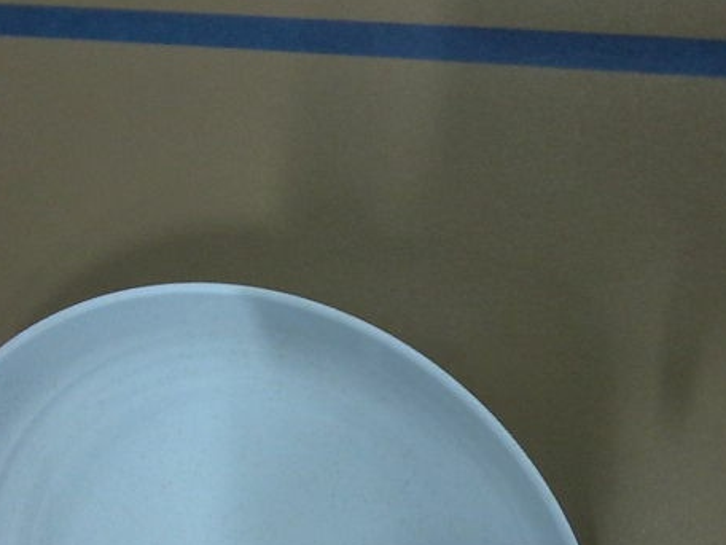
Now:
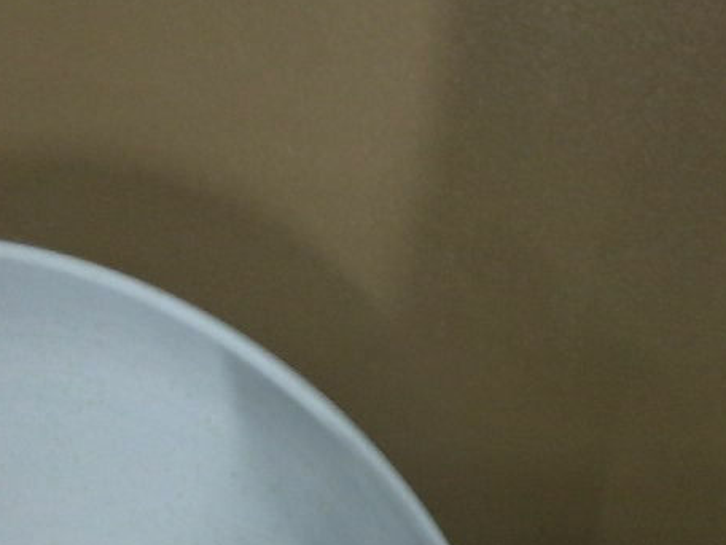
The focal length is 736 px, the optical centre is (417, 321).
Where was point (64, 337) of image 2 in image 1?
[241, 347]
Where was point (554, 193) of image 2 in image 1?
[572, 240]
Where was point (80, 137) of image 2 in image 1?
[244, 211]
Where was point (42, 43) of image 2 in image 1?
[218, 149]
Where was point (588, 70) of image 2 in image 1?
[591, 160]
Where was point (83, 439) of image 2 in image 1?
[247, 420]
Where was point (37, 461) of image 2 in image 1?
[213, 438]
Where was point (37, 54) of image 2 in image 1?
[215, 156]
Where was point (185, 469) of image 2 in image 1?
[321, 438]
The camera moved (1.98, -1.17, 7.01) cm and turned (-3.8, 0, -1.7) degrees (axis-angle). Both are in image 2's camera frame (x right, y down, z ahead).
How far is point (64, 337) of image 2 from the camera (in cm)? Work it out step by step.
Same point in image 1: (241, 347)
Lens distortion: small
Corrected for the turn = (241, 347) rotated by (3.8, 0, 1.7) degrees = (241, 293)
Disparity in x = 241 - 64 = 177 px
Pixels from centre = 241 - 417 = -176 px
Depth = (focal length * move right - pixels from centre * move ahead) / disparity = (736 * 1.98 - (-176) * 7.01) / 177 = (1457.28 - (-1233.76)) / 177 = 2691.04 / 177 = 15.2 cm
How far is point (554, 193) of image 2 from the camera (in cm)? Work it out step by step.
Same point in image 1: (572, 240)
Lens distortion: small
Corrected for the turn = (572, 240) rotated by (3.8, 0, 1.7) degrees = (577, 195)
Disparity in x = 577 - 554 = 23 px
Pixels from centre = 577 - 417 = 160 px
Depth = (focal length * move right - pixels from centre * move ahead) / disparity = (736 * 1.98 - 160 * 7.01) / 23 = (1457.28 - 1121.6) / 23 = 335.68 / 23 = 14.6 cm
